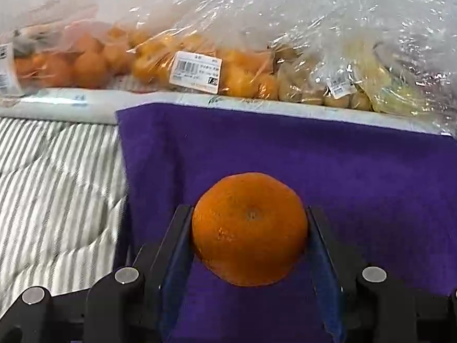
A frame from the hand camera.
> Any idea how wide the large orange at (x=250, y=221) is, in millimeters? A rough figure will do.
38
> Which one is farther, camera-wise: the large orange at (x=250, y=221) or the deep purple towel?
deep purple towel
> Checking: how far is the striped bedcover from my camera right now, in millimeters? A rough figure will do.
201
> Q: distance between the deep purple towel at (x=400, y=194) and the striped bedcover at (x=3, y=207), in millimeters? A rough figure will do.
357
